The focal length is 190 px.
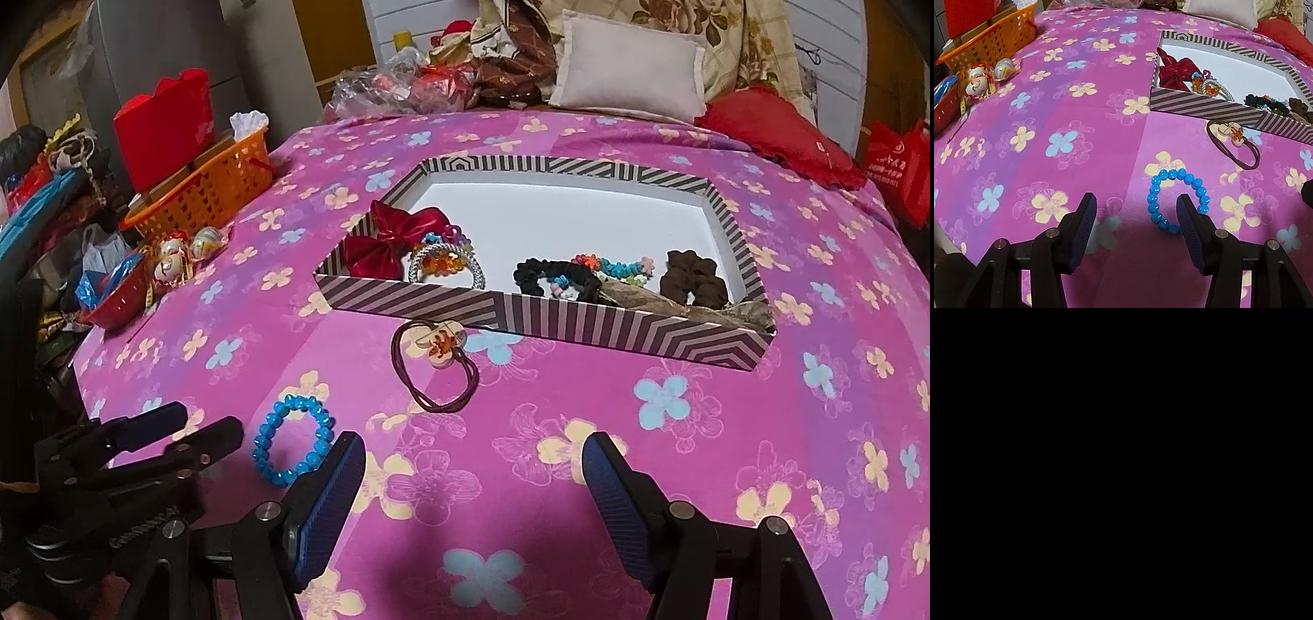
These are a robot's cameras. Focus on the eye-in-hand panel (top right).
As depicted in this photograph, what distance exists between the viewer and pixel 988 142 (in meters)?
0.218

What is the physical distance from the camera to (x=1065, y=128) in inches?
8.69

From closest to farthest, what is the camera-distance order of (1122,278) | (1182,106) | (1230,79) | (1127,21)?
(1122,278) → (1182,106) → (1230,79) → (1127,21)

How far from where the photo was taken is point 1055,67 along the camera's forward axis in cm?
31.4

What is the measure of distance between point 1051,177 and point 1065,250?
12.5 centimetres

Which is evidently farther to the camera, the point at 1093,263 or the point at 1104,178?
the point at 1104,178

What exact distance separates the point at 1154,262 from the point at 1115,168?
0.098 meters

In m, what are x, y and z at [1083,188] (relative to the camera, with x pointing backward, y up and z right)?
(-0.176, -0.033, -0.039)

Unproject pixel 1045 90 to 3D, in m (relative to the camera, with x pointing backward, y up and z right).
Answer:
(-0.272, 0.103, -0.129)

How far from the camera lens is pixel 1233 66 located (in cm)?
29.7

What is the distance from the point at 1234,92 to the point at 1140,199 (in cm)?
23.3

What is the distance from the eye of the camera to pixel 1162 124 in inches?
8.53

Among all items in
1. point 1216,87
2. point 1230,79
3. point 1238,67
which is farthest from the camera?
point 1238,67

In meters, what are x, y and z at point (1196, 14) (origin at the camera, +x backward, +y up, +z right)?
(-0.658, 0.682, 0.339)

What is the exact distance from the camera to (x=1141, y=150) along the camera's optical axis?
19.7 cm

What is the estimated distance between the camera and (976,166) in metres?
0.196

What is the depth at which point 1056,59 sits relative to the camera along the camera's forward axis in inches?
13.02

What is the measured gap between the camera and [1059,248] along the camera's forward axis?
0.235 ft

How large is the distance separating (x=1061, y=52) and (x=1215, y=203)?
38.9 cm

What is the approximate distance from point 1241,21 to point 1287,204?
3.013ft

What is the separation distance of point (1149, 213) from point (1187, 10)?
94.9 centimetres

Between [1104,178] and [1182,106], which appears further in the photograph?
[1182,106]

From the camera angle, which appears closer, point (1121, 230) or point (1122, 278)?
point (1122, 278)
